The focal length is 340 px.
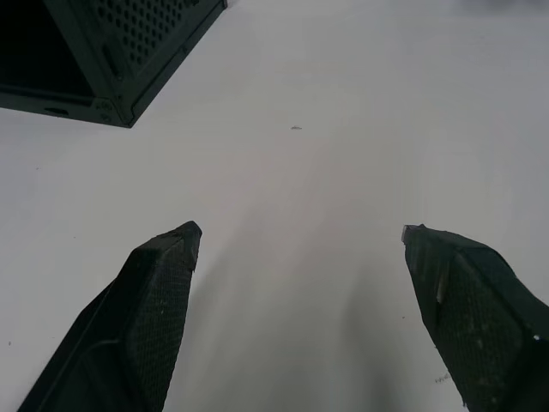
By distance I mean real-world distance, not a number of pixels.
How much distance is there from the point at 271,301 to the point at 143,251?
3.02 inches

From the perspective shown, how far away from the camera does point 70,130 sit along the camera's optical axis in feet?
0.741

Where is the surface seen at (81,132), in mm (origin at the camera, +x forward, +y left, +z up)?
(224, 129, 50)

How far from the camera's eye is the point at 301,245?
157 millimetres

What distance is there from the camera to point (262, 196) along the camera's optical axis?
17.7cm

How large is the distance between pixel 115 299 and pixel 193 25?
277mm

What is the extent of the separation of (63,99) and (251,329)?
194mm

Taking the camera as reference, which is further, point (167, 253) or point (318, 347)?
point (318, 347)

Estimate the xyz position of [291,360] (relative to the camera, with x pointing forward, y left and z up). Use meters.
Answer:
(0.126, -0.006, -0.057)

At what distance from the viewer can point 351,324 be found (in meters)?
0.130

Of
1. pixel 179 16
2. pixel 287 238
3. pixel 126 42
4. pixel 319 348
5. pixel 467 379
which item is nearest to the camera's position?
pixel 467 379

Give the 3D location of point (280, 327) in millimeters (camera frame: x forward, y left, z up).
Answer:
(134, -3, -48)

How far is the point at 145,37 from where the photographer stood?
22.3 centimetres

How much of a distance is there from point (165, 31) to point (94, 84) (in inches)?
3.02

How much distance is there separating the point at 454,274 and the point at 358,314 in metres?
0.064

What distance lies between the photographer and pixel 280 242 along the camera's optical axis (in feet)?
0.521

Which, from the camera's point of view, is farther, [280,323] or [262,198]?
[262,198]

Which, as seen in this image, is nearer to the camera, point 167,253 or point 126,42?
point 167,253

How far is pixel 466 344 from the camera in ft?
0.227

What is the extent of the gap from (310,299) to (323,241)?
0.029 meters

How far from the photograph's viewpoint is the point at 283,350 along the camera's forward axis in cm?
12.8

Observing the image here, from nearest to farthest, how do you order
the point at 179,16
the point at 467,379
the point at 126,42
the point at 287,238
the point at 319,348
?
the point at 467,379 < the point at 319,348 < the point at 287,238 < the point at 126,42 < the point at 179,16

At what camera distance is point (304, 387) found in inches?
4.68
